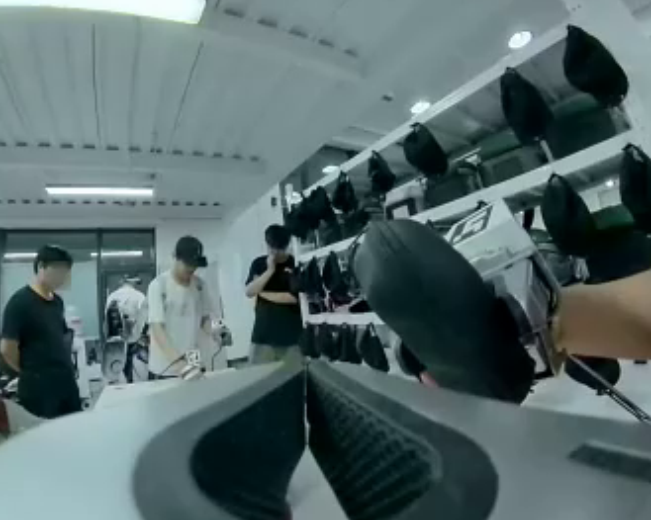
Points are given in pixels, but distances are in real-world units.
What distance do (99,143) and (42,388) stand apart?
237.9 centimetres

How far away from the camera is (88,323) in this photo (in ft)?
12.013

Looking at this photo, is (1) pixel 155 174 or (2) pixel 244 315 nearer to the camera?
(1) pixel 155 174

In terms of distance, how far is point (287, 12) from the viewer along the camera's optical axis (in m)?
1.496

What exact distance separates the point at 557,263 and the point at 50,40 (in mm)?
2960

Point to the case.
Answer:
(436, 303)

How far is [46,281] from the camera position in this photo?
51.76 inches

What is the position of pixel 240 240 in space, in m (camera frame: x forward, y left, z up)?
(4.923, 1.438, 0.321)

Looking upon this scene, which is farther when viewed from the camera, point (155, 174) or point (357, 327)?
point (155, 174)

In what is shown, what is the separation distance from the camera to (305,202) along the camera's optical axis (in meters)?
1.866

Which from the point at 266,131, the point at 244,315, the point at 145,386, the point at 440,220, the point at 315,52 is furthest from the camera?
the point at 244,315

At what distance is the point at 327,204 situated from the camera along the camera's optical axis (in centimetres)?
177.2

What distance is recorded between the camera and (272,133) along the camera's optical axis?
117.21 inches

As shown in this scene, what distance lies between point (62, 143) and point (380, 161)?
3063mm

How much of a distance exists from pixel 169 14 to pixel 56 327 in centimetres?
180.2

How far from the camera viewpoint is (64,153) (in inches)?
89.92

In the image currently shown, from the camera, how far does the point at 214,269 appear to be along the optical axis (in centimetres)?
461.6

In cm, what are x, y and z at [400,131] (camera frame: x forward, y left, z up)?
(129.4, -35.8, 59.0)
